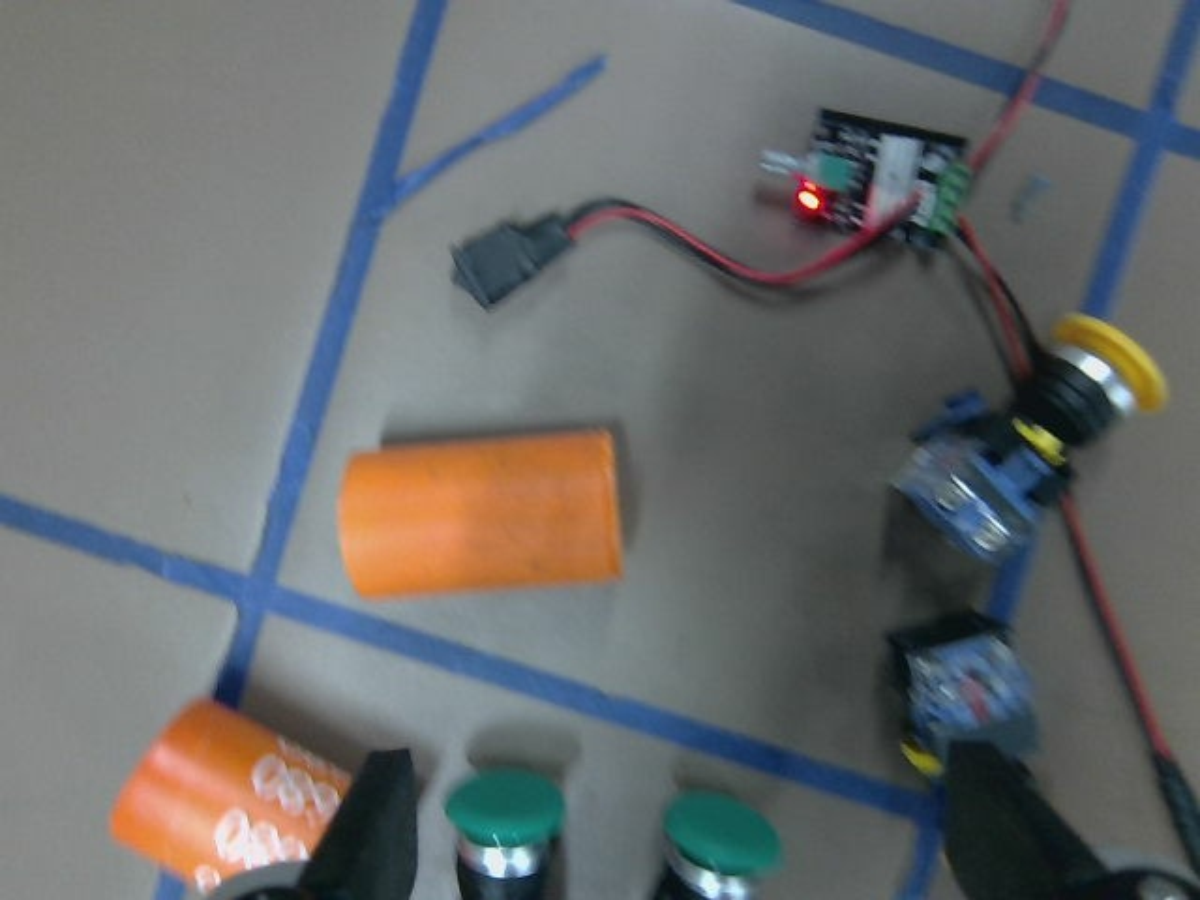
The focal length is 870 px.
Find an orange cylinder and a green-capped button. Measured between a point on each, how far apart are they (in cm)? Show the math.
Orange cylinder: at (497, 510), depth ≈ 24.9 cm
Green-capped button: at (510, 807), depth ≈ 27.2 cm
Gap across the image ≈ 9.4 cm
Depth gap = 27.2 - 24.9 = 2.3 cm
Total distance = √(gap across the image² + depth gap²) = √(9.4² + 2.3²) = 9.7 cm
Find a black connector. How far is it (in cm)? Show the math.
Position in the image: (501, 257)
Edges: (460, 286), (559, 215)
Size in the image = √((559 - 460)² + (286 - 215)²) = 122 px
Physical size ≈ 3.9 cm
Distance = focal length × physical size / size in the image = 870 × 3.9 / 122 = 27.8 cm
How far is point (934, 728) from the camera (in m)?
0.268
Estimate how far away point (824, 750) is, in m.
0.299
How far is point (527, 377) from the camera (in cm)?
29.1
